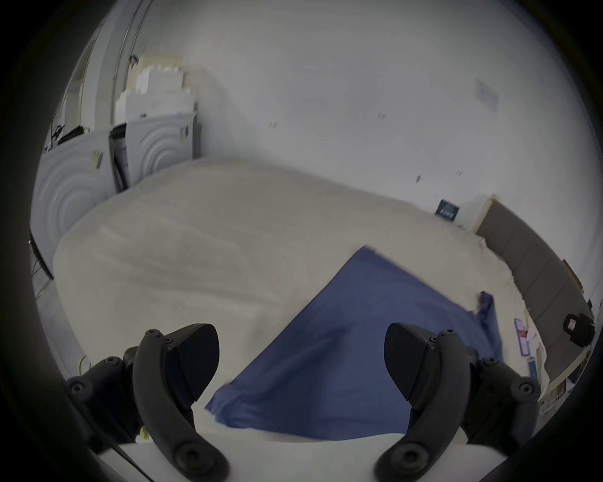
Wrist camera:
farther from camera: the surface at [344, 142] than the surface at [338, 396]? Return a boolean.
True
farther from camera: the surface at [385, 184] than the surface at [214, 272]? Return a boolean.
True
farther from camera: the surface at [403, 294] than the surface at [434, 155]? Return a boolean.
False
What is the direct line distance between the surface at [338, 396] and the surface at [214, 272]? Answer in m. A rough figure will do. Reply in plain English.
I'd say 0.32 meters.
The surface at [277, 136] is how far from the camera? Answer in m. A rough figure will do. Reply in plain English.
Depth: 1.03 meters.
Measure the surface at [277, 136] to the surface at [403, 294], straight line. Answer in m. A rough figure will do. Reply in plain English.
About 1.11 meters, straight-line.
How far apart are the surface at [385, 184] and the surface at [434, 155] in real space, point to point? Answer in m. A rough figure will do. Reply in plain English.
~0.39 meters
